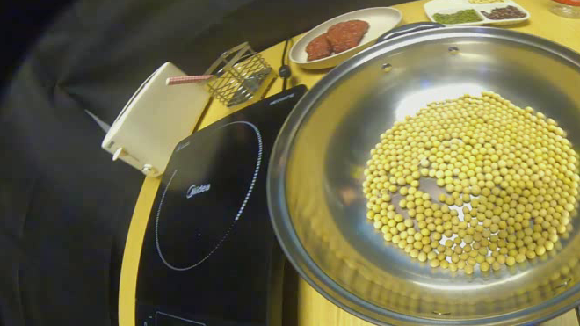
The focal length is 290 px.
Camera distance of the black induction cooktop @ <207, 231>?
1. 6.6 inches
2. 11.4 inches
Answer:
2
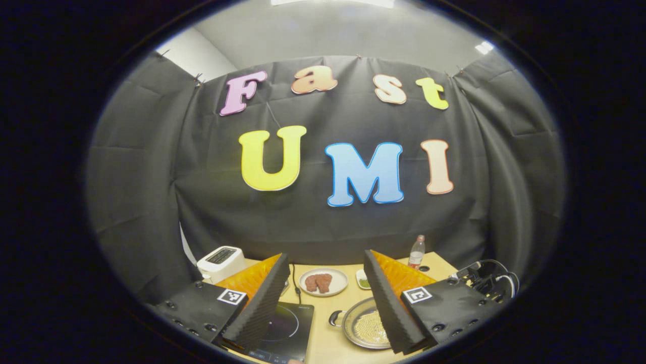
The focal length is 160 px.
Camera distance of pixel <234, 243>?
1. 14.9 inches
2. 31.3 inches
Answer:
2
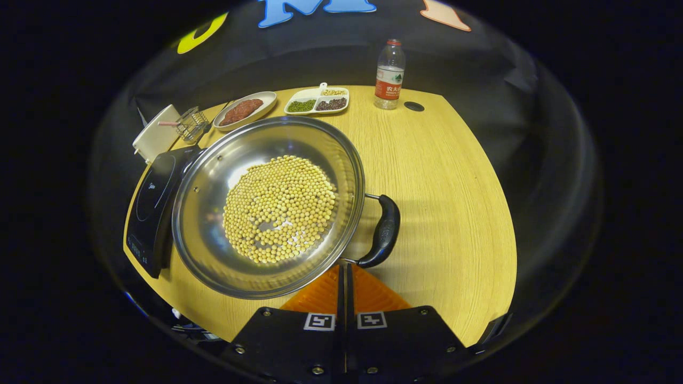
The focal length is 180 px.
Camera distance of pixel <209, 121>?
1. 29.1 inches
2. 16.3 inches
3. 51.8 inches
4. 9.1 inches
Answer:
2
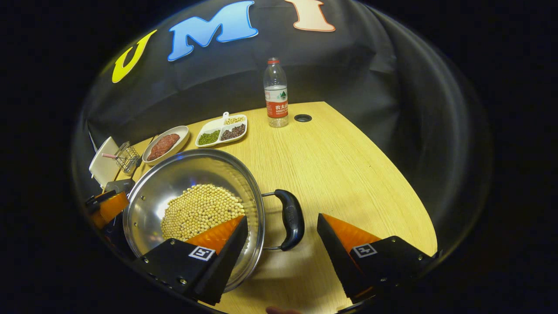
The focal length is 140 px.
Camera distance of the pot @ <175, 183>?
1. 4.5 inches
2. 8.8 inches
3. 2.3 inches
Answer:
2
